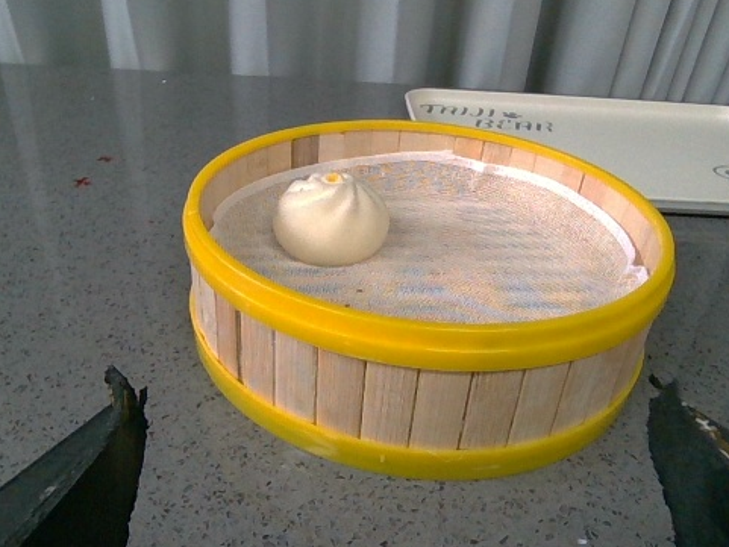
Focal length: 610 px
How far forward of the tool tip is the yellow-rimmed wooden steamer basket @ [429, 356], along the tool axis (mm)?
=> 79mm forward.
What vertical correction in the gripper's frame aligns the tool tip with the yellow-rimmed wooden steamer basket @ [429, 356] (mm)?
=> It's 46mm down in the gripper's frame.
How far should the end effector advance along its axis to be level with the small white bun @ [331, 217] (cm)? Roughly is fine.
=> Roughly 19cm.
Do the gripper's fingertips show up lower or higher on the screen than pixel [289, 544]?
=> The gripper's fingertips are higher in the image.
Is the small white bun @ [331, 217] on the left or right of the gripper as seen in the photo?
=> I'd say left.
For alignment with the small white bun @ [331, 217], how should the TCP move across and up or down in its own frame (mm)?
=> The gripper should go 11mm left and 45mm down.
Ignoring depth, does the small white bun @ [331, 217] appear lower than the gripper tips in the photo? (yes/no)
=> No.
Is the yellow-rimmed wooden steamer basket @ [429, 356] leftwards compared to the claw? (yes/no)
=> no
